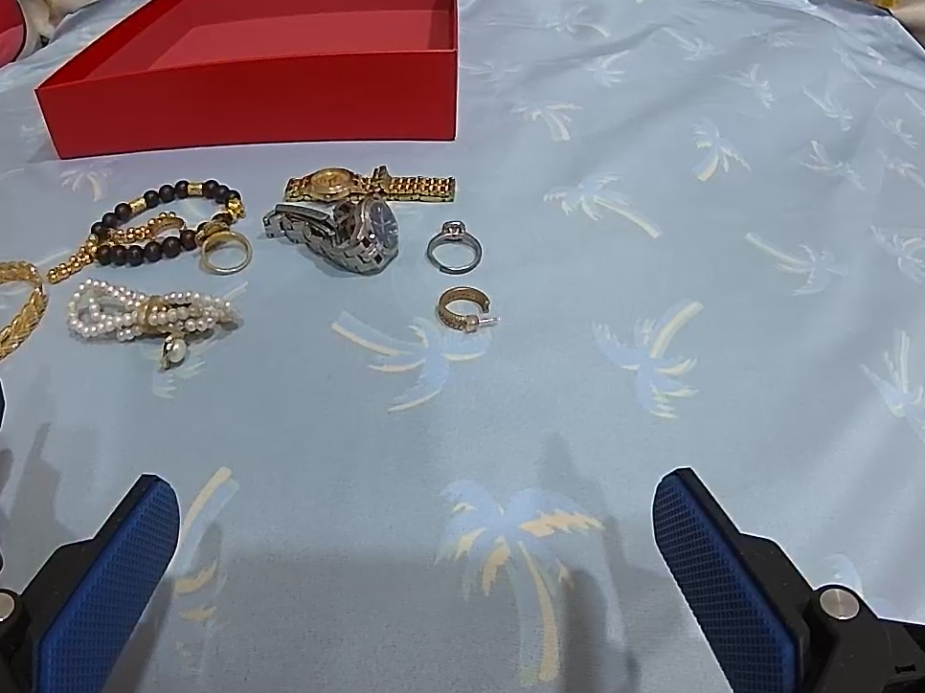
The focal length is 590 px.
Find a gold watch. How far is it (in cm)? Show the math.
Pixel: (325, 185)
Opposite edges: (287, 183), (454, 183)
Apparent span = 454 - 287 = 167 px
Real span ≈ 7.4 cm
Distance = focal length × real span / apparent span = 590 × 7.4 / 167 = 26.1 cm
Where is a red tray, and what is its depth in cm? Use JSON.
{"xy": [223, 30], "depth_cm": 45.1}
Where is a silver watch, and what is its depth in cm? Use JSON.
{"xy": [351, 233], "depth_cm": 21.3}
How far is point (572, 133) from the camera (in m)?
0.299
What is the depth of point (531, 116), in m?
0.316
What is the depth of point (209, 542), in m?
0.141
